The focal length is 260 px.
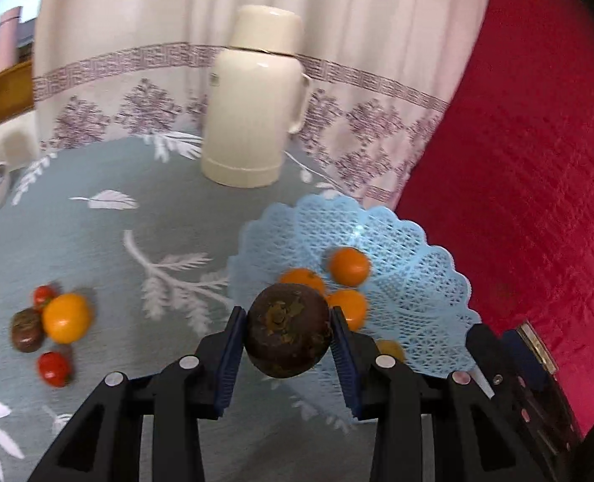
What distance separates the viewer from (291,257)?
0.244 meters

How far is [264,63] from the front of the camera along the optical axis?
24.5 cm

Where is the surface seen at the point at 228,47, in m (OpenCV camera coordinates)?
(-0.080, -0.239, 0.243)

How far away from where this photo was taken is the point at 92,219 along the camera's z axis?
22.8 centimetres

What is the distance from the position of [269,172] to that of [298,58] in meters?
0.358

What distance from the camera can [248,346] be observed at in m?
0.108

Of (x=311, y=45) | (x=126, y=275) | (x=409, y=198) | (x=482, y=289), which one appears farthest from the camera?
(x=409, y=198)

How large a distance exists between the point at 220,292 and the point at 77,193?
26.0 centimetres

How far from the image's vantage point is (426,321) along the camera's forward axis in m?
0.218

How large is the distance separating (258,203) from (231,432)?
254 millimetres

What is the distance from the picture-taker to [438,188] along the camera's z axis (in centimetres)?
91.8

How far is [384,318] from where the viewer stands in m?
0.229

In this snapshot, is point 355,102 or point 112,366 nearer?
point 112,366

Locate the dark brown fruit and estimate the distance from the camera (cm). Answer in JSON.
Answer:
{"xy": [286, 334], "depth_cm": 10.5}

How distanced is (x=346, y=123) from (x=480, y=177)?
0.554 m

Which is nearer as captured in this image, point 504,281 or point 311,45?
point 311,45

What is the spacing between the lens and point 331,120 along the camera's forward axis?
68.0 cm

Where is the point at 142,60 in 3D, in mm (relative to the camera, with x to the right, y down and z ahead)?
(-285, -346, 333)

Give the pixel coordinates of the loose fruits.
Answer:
(55,322)
